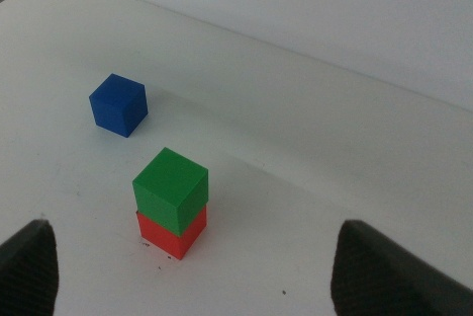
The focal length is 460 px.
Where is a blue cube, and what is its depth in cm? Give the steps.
Pixel: (118, 104)
Endpoints: (92, 94), (146, 115)
Span in pixels = √((146 − 92)² + (115 − 94)²) = 58 px
Actual span ≈ 7.4 cm
Depth = focal length × actual span / span in pixels = 460 × 7.4 / 58 = 58.7 cm
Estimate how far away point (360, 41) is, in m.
0.589
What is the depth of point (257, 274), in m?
0.451
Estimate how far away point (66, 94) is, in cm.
62.9
